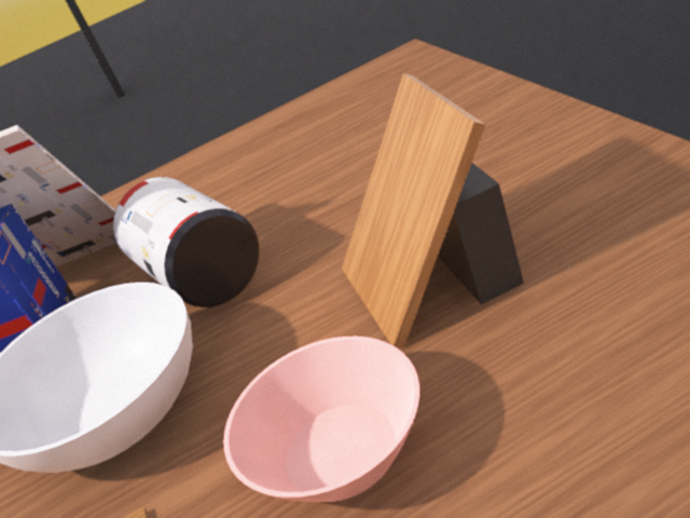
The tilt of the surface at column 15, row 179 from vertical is 36 deg.
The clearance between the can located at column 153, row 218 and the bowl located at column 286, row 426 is 12.8 cm.
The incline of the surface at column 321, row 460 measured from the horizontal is 0 deg.
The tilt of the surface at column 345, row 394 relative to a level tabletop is 55 deg.
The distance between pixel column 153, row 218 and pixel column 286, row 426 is 20.3 cm.
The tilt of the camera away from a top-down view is 57 deg.
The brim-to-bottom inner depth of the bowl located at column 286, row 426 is 3.2 cm.
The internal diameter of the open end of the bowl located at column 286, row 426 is 10.1 cm.
